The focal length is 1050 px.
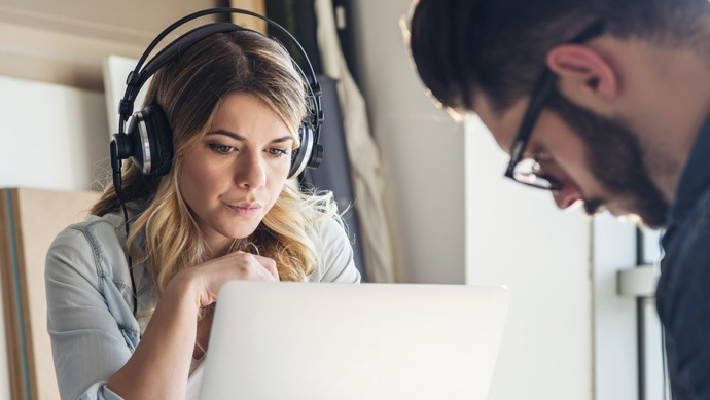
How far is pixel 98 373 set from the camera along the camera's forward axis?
4.82 feet

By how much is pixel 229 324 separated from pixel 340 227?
99 cm

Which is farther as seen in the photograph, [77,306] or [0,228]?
[0,228]

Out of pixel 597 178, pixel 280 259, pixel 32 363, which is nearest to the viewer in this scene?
pixel 597 178

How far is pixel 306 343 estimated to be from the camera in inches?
42.2

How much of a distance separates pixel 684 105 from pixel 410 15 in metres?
0.29

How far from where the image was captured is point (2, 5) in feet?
10.7

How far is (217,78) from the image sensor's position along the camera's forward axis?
1754 millimetres

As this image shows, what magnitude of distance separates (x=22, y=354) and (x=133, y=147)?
1.47 metres

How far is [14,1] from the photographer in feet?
10.8

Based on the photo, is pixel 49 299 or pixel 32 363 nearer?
pixel 49 299

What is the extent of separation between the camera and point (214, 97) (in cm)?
174

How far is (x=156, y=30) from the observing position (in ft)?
11.8

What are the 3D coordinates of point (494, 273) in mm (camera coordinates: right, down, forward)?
(406, 214, 3082)

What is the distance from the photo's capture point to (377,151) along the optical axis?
341cm

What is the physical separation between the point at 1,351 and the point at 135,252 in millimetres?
1426

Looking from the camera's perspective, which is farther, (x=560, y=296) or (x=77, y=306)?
(x=560, y=296)

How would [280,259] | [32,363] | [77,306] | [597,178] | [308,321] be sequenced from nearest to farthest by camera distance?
[597,178], [308,321], [77,306], [280,259], [32,363]

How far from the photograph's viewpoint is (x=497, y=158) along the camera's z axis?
3141mm

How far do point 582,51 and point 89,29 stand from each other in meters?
2.82

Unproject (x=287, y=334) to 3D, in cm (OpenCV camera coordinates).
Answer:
(-7, 14, 107)

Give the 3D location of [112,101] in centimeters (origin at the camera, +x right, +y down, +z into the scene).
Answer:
(-76, -31, 327)

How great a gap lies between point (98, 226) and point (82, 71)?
1812mm
